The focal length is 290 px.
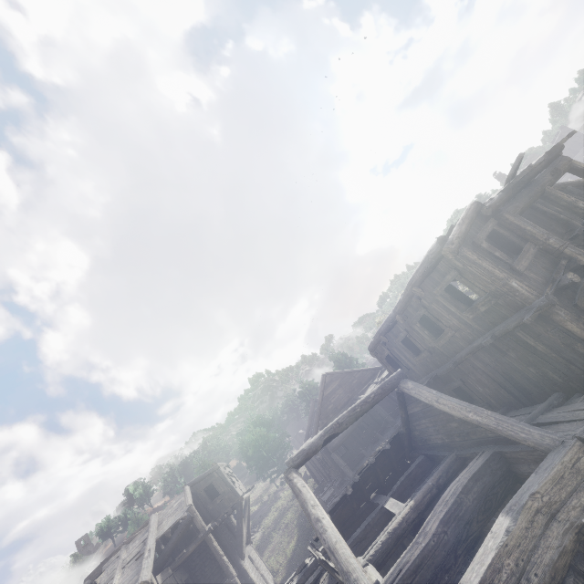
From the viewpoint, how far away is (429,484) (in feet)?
28.8

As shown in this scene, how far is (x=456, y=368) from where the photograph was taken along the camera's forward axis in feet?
36.9

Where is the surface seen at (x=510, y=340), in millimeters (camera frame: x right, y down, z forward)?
(6420, 1434, 8578)

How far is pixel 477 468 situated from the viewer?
7145mm

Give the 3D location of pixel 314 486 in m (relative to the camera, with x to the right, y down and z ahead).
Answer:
(2.56, 22.27, 33.38)

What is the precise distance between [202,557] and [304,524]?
422 inches

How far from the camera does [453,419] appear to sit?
850 cm

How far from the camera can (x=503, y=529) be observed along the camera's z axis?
16.0ft

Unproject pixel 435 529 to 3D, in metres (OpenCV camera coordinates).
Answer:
(3.22, 5.33, 6.54)

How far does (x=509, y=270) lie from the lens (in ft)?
26.6

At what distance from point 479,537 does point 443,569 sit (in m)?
1.11

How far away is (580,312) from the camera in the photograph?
7371mm

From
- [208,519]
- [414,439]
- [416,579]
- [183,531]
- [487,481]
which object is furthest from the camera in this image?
[208,519]

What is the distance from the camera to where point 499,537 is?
15.8ft

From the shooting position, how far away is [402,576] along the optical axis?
244 inches

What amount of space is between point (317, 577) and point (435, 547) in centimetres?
409

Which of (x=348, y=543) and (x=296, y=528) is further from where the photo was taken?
(x=296, y=528)

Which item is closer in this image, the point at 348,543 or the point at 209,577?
the point at 348,543

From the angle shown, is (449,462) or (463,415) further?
(449,462)

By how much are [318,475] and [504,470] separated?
27208 millimetres

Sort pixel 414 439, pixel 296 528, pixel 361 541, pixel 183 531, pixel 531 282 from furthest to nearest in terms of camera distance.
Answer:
pixel 296 528
pixel 183 531
pixel 414 439
pixel 361 541
pixel 531 282

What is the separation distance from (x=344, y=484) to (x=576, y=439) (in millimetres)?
17371

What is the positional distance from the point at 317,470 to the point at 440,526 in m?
25.3
